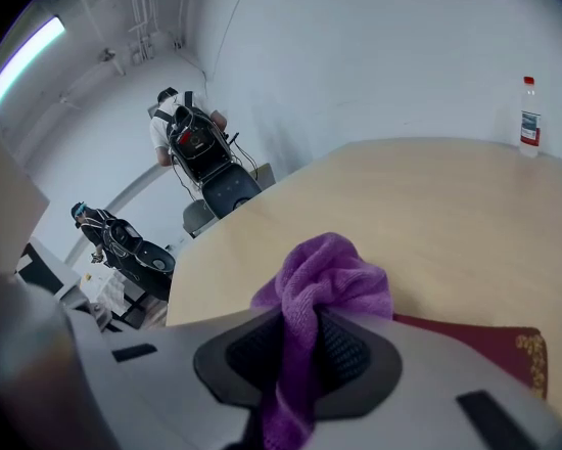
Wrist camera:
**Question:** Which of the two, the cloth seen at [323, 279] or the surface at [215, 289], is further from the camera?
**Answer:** surface at [215, 289]

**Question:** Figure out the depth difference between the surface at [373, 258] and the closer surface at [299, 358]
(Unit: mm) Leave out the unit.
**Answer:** 89

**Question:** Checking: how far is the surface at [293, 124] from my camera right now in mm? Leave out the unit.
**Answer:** 1074

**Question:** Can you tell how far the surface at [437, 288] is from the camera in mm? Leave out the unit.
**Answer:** 105

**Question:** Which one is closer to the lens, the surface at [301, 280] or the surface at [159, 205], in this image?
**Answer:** surface at [301, 280]

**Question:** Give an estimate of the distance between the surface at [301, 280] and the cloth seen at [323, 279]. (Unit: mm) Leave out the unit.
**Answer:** 16

